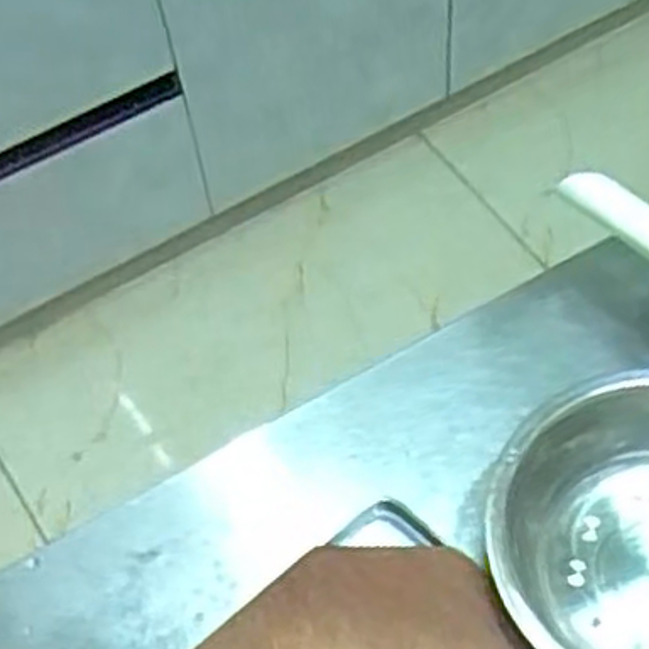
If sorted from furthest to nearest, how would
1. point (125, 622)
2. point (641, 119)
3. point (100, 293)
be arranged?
1. point (641, 119)
2. point (100, 293)
3. point (125, 622)

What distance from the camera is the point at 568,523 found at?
549 mm

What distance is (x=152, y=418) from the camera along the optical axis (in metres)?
1.721

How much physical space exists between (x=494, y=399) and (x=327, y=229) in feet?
3.589

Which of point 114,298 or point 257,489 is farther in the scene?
point 114,298

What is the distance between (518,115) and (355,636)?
139.2cm

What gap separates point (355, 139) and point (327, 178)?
0.080 metres

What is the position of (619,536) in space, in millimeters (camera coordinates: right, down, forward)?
(152, 108, 546)

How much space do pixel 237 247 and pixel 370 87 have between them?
1.059ft

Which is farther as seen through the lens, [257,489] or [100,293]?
[100,293]

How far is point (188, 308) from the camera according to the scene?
167.5cm

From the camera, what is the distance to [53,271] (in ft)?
4.841

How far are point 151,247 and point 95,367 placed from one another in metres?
0.187

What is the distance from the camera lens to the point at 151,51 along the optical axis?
138.9 cm

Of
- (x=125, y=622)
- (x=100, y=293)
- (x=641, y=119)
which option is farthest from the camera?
(x=641, y=119)

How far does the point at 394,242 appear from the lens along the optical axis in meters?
1.690

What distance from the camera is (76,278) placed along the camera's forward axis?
150.0 centimetres

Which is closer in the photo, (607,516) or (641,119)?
(607,516)

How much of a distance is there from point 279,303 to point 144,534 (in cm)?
114.0

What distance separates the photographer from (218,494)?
22.87 inches

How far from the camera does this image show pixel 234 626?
1.657ft

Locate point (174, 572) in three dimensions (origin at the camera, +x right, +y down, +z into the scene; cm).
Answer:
(-7.7, 12.7, 55.9)

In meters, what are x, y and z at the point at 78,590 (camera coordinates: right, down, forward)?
(-0.126, 0.136, 0.559)
